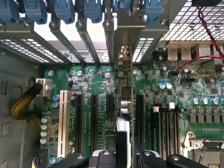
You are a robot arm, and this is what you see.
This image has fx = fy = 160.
What's the camera depth reading for point (216,33) (centimeters)? No need to be exact. Format: JSON
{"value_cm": 17}
I need the depth offset of point (218,138) relative to point (124,38), please. (Unit: centimeters) No need to be exact. Format: JSON
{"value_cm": 8}
How far into the scene is point (40,125), counting from the camera (centimeters)? No need to be exact. Format: JSON
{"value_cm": 22}
What is the depth value of point (175,67) (centimeters)? No need to be exact. Format: JSON
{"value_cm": 22}
Any idea how far point (58,151) is from point (23,139) (centimeters)? No need to be exact. Format: JSON
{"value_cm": 4}
Tell me the distance from the camera to point (58,151). (Unit: centimeters) No need to be exact. Format: JSON
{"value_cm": 20}
If I'm looking through this camera, how far away is point (23,139) (centimeters)? No need to be exact. Format: JSON
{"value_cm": 19}
